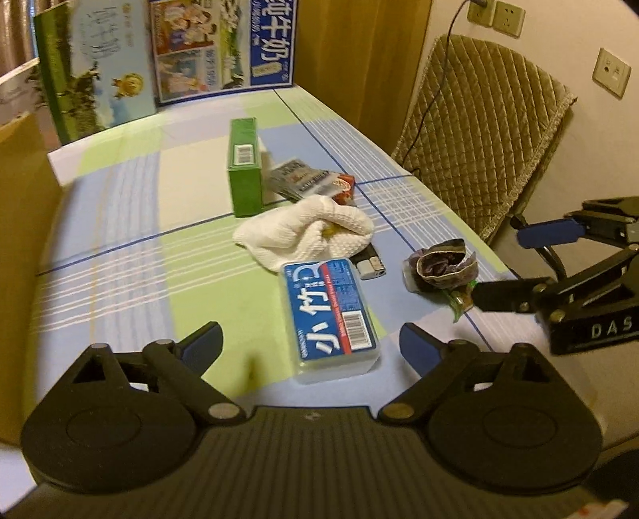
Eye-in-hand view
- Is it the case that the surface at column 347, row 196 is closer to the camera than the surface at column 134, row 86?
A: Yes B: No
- A: Yes
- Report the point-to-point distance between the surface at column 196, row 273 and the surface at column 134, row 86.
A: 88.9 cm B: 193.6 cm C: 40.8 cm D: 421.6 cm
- C: 40.8 cm
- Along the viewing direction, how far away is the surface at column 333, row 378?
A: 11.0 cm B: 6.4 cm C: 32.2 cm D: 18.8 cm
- D: 18.8 cm
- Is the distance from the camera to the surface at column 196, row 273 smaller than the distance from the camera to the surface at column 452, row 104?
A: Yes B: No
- A: Yes
